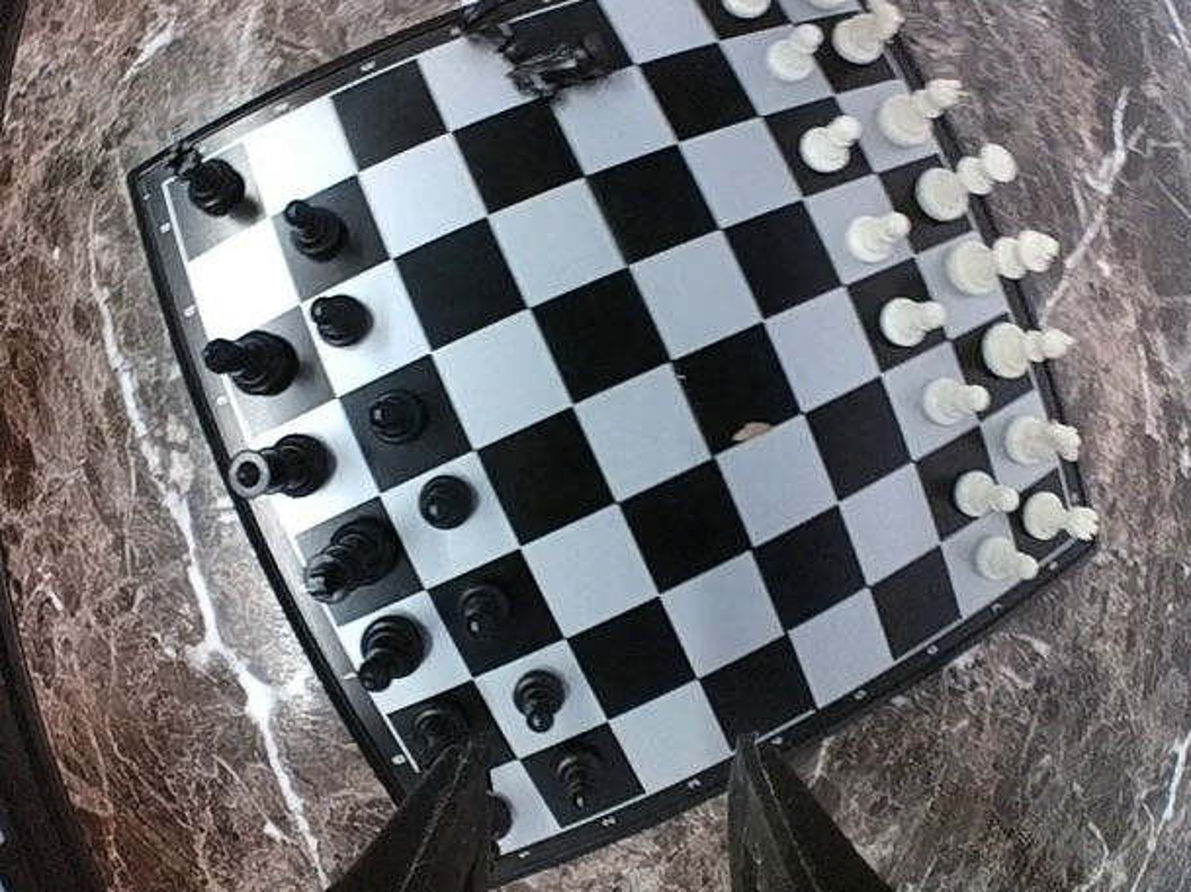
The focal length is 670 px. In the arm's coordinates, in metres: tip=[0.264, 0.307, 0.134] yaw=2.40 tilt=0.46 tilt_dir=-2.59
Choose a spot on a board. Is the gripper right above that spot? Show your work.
Board: at (626, 358)
Going straight down, the gripper lands at: (563, 608)
Gap right in the image ≈ 0.019 m
Gap up in the image ≈ 0.076 m
Image right, in the arm's axes = (cos(yaw), sin(yaw)) = (cos(2.40), sin(2.40)) = (-0.737, 0.675)
Image up, in the arm's axes = (-sin(yaw), cos(yaw)) = (-0.675, -0.737)
Move = gap right × image right + gap up × image up = 0.019 × (-0.737, 0.675) + 0.076 × (-0.675, -0.737) = (-0.065, -0.043) m
Target = tip + move = (0.264, 0.307) + (-0.065, -0.043) = (0.199, 0.264) m
Length of the move = √((-0.065)² + (-0.043)²) = 0.078 m
Lined up (within 0.02 m)? 0.078 ≥ 0.02, so no
